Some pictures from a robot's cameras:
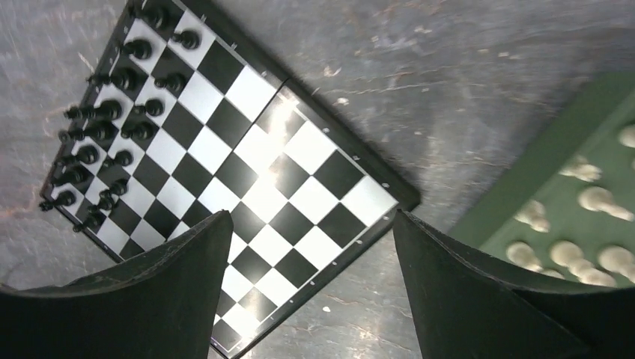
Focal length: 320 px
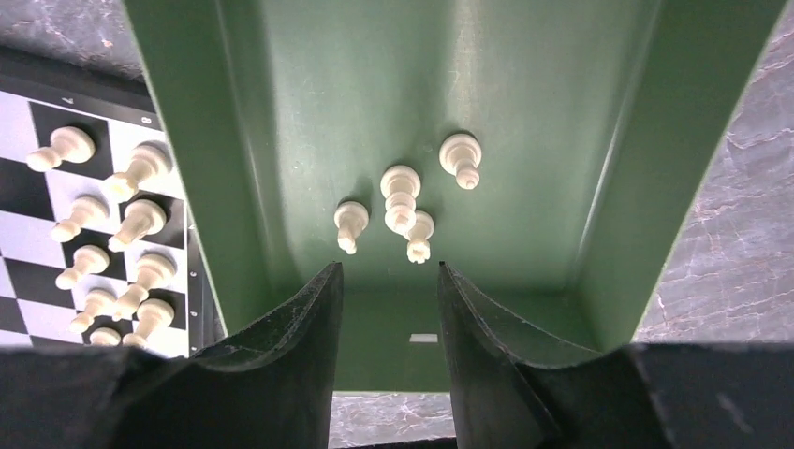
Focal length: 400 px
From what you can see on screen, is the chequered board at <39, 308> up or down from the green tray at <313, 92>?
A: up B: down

B: down

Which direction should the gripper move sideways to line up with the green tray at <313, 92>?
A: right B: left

B: left

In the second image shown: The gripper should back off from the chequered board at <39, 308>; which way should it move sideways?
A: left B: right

B: right

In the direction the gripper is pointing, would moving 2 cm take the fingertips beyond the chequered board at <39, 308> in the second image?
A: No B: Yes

A: No

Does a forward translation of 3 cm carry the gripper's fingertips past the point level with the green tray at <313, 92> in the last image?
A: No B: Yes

A: No

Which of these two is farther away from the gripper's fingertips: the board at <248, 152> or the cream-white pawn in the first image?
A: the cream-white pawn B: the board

A: the cream-white pawn

